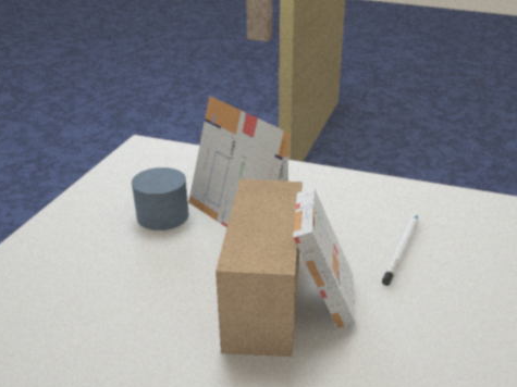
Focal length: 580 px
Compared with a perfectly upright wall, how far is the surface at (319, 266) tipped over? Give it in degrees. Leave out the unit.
0

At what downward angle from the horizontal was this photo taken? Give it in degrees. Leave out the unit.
31

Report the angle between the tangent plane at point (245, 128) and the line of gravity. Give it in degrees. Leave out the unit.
18

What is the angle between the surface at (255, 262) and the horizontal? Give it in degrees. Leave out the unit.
0

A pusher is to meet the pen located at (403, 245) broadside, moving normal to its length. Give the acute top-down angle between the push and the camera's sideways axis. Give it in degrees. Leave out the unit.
27

